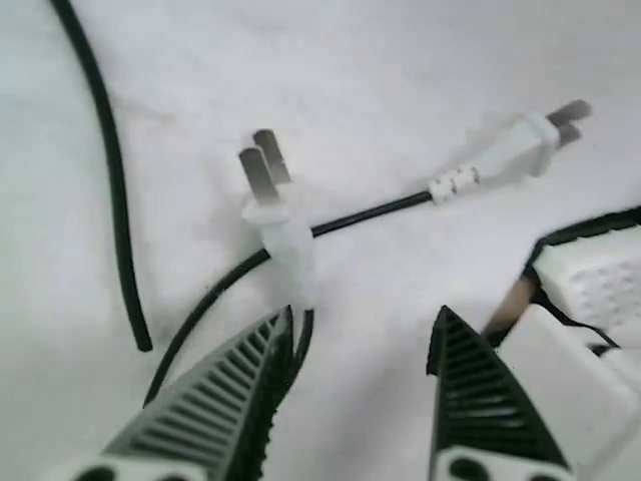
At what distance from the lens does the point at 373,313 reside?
0.577ft

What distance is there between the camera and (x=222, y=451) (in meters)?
0.082

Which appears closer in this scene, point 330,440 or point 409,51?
point 409,51

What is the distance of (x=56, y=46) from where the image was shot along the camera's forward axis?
0.105 m

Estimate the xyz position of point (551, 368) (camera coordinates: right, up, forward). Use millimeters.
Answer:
(85, -47, 162)

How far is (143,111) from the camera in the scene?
0.117 metres

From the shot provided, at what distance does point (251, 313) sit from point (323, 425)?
0.079 meters

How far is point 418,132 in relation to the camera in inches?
5.63

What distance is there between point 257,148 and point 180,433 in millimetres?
72

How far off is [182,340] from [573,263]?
0.471ft

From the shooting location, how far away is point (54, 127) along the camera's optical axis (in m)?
0.113

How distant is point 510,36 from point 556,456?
11.4 cm

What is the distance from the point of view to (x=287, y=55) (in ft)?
0.395

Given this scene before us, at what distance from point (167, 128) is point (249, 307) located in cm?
6.7

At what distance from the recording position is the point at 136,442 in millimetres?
82

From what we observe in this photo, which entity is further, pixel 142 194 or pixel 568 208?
pixel 568 208

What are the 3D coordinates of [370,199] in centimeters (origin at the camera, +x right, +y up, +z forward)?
(2.0, 1.2, 15.1)

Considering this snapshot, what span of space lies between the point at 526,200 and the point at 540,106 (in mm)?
35

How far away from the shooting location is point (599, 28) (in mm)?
144

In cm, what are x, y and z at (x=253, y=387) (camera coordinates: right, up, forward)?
(-1.2, -3.3, 9.8)

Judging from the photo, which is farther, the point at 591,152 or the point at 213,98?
the point at 591,152
